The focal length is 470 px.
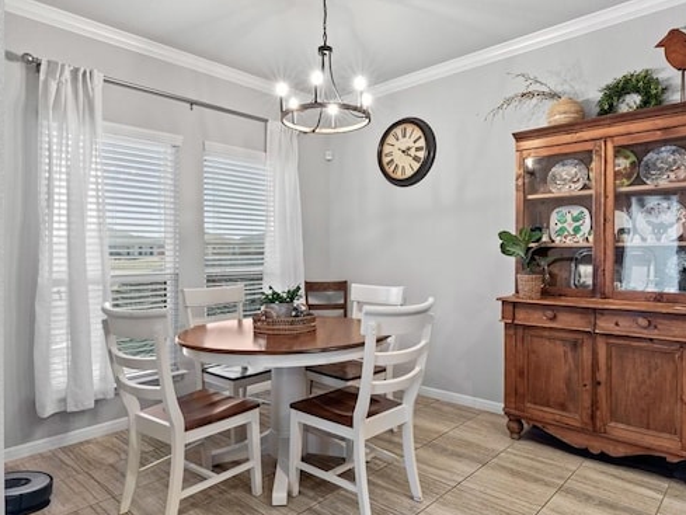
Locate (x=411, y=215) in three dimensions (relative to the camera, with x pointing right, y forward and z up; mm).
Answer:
(620, 4221, 379)

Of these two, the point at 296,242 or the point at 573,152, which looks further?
the point at 296,242

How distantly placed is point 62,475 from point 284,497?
1354 mm

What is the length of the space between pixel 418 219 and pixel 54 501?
10.5 ft

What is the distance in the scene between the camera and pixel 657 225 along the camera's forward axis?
275cm

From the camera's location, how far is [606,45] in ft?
10.3

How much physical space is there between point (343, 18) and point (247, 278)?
225 cm

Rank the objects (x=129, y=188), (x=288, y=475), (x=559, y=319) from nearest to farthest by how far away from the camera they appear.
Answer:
(x=288, y=475) < (x=559, y=319) < (x=129, y=188)

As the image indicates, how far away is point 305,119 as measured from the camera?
4.76 metres

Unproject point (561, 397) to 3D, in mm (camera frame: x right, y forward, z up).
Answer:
(1363, 2886, -874)

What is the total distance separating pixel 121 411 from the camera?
11.2 ft

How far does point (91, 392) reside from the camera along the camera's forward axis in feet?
10.1

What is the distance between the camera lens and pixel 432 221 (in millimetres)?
4068

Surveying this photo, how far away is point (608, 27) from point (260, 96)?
109 inches

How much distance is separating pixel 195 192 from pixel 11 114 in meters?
1.28

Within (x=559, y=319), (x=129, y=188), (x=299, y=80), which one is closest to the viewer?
(x=559, y=319)

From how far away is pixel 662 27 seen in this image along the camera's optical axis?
9.56 feet

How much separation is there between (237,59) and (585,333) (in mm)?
3257

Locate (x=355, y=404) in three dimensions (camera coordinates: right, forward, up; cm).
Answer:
(6, 234, -74)

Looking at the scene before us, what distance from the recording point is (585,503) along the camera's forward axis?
2343 millimetres

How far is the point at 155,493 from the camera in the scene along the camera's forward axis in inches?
97.7

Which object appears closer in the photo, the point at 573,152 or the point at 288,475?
the point at 288,475

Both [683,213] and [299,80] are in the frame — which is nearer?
[683,213]
